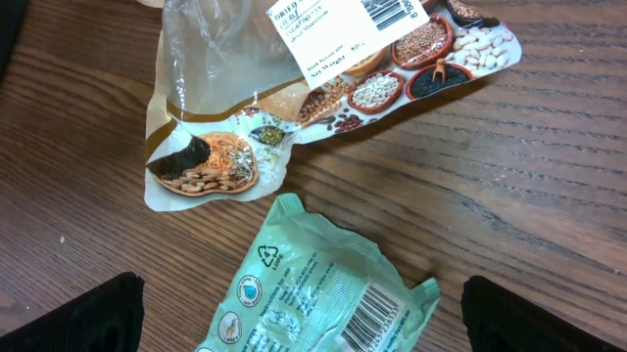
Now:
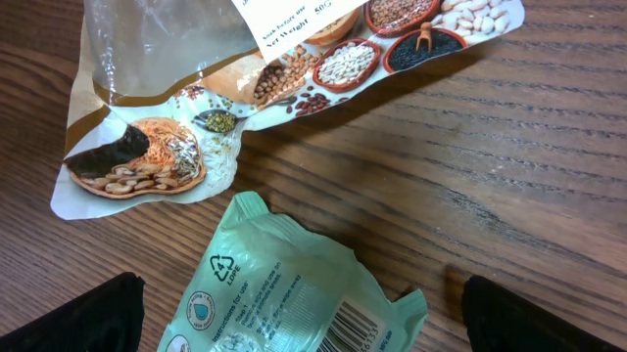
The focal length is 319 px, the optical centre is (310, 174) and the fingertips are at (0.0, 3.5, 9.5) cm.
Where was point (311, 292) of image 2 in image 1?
[342, 277]
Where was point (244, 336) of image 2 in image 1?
[286, 313]
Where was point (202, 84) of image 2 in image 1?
[257, 105]
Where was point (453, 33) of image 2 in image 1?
[462, 68]
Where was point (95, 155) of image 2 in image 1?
[168, 161]
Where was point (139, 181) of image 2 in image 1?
[206, 182]
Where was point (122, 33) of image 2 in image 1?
[192, 63]
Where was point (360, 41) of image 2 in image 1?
[386, 72]
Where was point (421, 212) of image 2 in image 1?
[435, 213]
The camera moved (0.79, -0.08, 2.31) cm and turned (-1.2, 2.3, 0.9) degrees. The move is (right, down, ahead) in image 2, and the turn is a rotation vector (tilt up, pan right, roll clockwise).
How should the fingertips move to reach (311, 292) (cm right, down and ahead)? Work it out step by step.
Match in image 1: (342, 277)
Lens distortion: small
Corrected for the turn = (342, 277) rotated by (1.2, -2.3, -0.9) degrees = (330, 269)
Parallax in y = 269 - 292 = -23 px
Pixels from centre = 269 - 174 = 95 px
Depth = (focal length × move down - pixels from centre × move ahead) / parallax = (319 × (-0.08) - 95 × 2.31) / (-23) = (-25.52 - 219.45) / (-23) = -244.97 / (-23) = 10.7 cm
Right of the camera = (x - centre x) × depth / focal length = (311 - 310) × 10.7 / 319 = 0.0 cm
Down from the camera = (y - centre y) × depth / focal length = (292 - 174) × 10.7 / 319 = 4.0 cm
Offset = (right, down, depth) - fingertips = (0.0, 4.0, 10.7) - (0.0, 3.5, 9.5) = (0.0, 0.5, 1.2) cm
Between the fingers? maybe
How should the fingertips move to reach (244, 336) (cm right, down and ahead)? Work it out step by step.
Match in image 1: (286, 313)
Lens distortion: small
Corrected for the turn = (286, 313) rotated by (1.2, -2.3, -0.9) degrees = (275, 306)
Parallax in x = 275 - 244 = 31 px
Pixels from centre = 275 - 310 = -35 px
Depth = (focal length × move right - pixels from centre × move ahead) / parallax = (319 × 0.79 - (-35) × 2.31) / 31 = (252.01 - (-80.85)) / 31 = 332.86 / 31 = 10.7 cm
Right of the camera = (x - centre x) × depth / focal length = (244 - 310) × 10.7 / 319 = -2.2 cm
Down from the camera = (y - centre y) × depth / focal length = (336 - 174) × 10.7 / 319 = 5.4 cm
Offset = (right, down, depth) - fingertips = (-2.2, 5.4, 10.7) - (0.0, 3.5, 9.5) = (-2.2, 1.9, 1.2) cm
Between the fingers? no
